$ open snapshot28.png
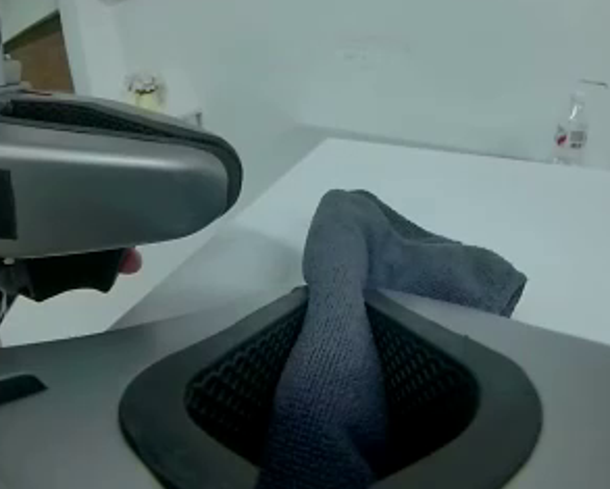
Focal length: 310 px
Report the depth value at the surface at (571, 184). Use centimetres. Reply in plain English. The surface at (571, 184) has a depth from the camera of 19.8 cm.
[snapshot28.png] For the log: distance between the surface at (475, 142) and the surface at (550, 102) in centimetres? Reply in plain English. The direct distance between the surface at (475, 142) and the surface at (550, 102) works out to 23.2 cm.
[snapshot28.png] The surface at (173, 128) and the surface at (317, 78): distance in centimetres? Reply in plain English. The real-world distance between the surface at (173, 128) and the surface at (317, 78) is approximately 97.7 cm.
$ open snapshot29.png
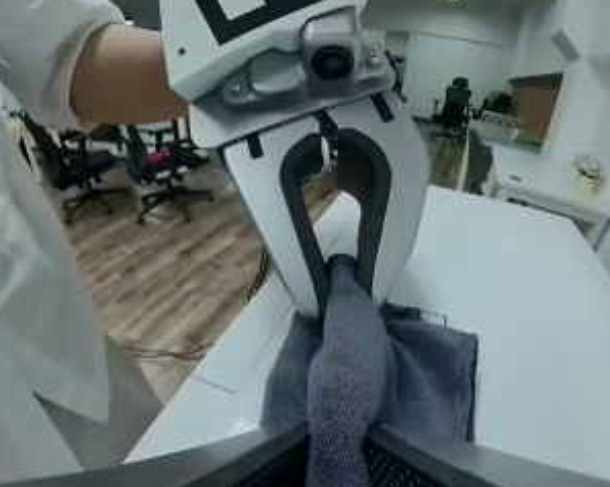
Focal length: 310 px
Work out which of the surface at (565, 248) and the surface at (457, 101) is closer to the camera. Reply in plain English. Of the surface at (565, 248) and the surface at (457, 101), the camera is closer to the surface at (565, 248).
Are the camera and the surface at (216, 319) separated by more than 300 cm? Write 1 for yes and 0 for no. 0
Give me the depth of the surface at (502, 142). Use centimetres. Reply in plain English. Looking through the camera, the surface at (502, 142) is about 214.7 cm away.
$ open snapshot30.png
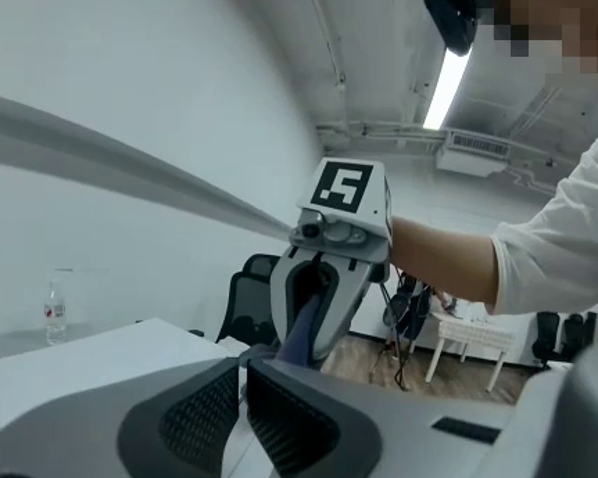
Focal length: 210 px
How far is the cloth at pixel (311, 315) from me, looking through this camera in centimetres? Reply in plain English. The image puts the cloth at pixel (311, 315) at a depth of 18.9 cm.
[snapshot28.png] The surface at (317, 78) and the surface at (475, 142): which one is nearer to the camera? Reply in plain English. Of the surface at (317, 78) and the surface at (475, 142), the shallower in depth is the surface at (475, 142).
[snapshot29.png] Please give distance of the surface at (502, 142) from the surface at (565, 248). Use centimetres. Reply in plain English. The 3D distance between the surface at (502, 142) and the surface at (565, 248) comes to 243.1 cm.
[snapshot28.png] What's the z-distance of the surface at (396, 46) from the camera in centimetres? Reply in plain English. Seen from the camera, the surface at (396, 46) lies at a depth of 72.3 cm.
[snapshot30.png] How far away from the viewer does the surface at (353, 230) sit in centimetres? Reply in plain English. In camera coordinates, the surface at (353, 230) has a depth of 21.5 cm.
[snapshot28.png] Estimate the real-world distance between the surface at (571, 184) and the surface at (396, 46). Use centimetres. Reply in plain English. The direct distance between the surface at (571, 184) and the surface at (396, 46) works out to 72.8 cm.
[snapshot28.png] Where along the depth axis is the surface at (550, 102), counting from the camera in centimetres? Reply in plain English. The surface at (550, 102) has a depth from the camera of 59.4 cm.
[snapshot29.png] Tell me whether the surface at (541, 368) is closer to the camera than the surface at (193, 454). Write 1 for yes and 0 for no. 0
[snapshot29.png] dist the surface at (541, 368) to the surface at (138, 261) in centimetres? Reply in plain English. The distance separating the surface at (541, 368) and the surface at (138, 261) is roughly 211.9 cm.
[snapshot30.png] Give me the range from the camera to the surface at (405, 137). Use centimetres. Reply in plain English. The camera is separated from the surface at (405, 137) by 288.7 cm.
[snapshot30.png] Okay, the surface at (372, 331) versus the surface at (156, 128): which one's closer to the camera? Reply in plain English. In the depth comparison of the surface at (372, 331) and the surface at (156, 128), the closer one is the surface at (156, 128).
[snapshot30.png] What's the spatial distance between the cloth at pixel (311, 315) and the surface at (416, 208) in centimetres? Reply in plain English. The straight-line distance between the cloth at pixel (311, 315) and the surface at (416, 208) is 358.7 cm.
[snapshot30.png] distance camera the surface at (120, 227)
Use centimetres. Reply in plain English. The camera depth at the surface at (120, 227) is 68.5 cm.
